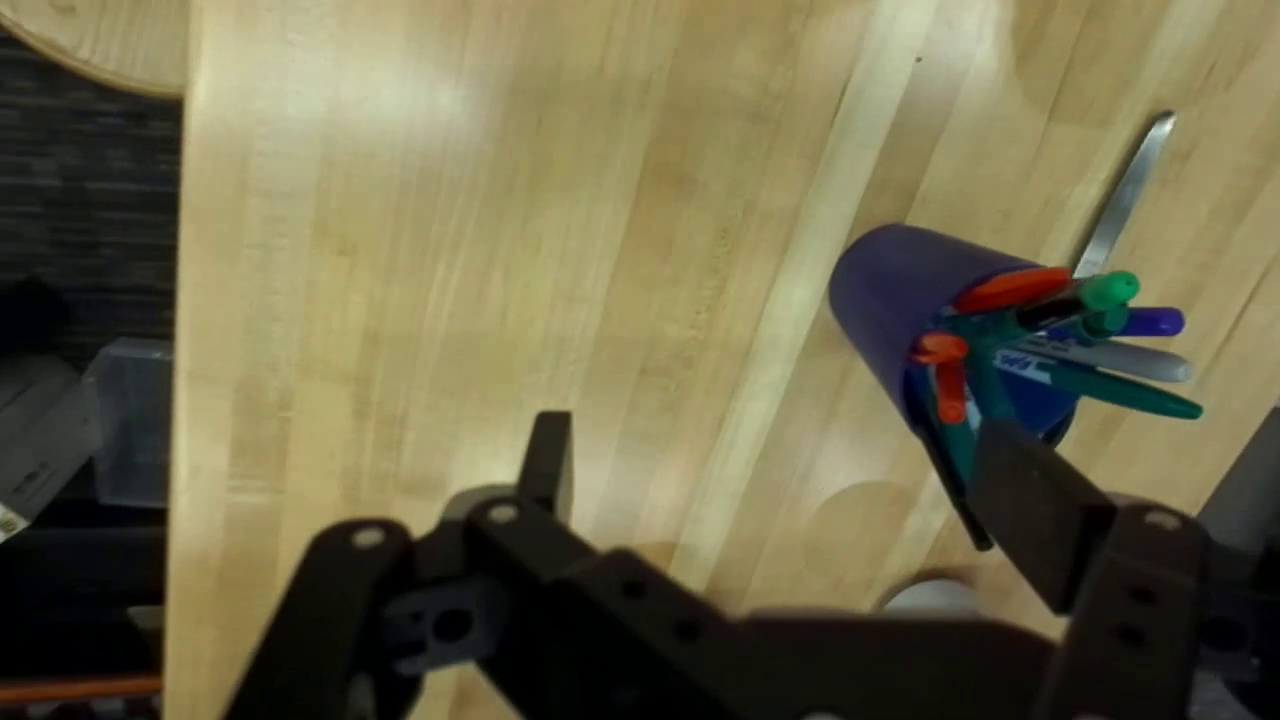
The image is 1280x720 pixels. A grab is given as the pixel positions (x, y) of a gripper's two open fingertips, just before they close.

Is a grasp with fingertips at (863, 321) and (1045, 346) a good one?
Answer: No

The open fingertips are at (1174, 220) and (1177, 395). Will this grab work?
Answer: No

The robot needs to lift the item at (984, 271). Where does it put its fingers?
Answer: [[1005, 225], [1047, 420]]

